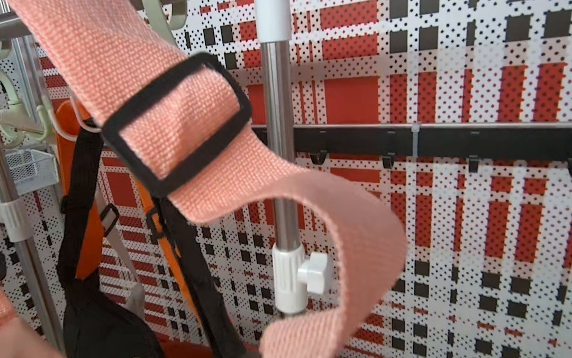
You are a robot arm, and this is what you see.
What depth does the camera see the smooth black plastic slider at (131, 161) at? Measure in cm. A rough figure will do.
13
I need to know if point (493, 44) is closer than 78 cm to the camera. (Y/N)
Y
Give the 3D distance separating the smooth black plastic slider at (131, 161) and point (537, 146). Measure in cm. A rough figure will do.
37
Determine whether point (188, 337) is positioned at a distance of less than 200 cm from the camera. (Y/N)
Y
